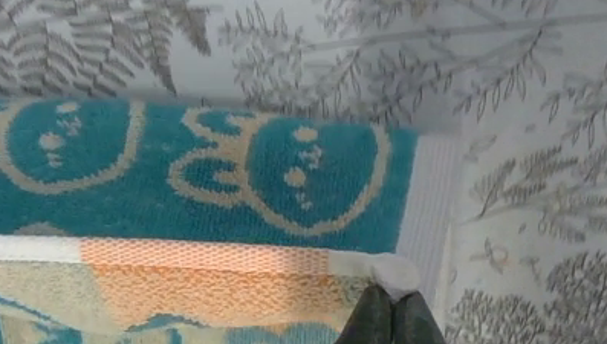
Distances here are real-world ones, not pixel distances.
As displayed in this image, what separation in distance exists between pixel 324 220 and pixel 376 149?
29 millimetres

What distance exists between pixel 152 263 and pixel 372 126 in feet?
0.283

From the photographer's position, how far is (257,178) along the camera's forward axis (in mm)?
225

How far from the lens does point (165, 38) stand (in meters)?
0.241

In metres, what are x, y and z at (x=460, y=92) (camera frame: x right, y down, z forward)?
(0.052, -0.026, 0.216)

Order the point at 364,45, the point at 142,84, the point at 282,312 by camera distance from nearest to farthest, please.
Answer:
the point at 282,312
the point at 364,45
the point at 142,84

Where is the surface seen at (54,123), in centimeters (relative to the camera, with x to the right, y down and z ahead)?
(-8.5, -1.6, 24.7)

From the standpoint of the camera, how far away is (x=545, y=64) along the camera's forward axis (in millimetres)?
207

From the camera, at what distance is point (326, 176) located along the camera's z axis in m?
0.220

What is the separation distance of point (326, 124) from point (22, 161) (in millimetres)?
106

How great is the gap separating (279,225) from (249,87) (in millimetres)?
50

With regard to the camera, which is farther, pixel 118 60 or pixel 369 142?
pixel 118 60

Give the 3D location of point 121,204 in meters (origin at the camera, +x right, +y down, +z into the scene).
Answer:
(-0.060, 0.011, 0.233)

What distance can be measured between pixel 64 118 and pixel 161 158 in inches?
1.54

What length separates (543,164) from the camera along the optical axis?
0.701 feet

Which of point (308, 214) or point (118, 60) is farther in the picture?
point (118, 60)

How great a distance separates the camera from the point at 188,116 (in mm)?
237

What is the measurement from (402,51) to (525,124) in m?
0.047

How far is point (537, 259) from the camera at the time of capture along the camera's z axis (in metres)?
0.222

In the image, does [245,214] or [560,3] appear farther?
[245,214]

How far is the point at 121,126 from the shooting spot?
0.241m

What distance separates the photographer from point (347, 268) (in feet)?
0.534

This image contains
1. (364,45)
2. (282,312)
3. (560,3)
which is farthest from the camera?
(364,45)
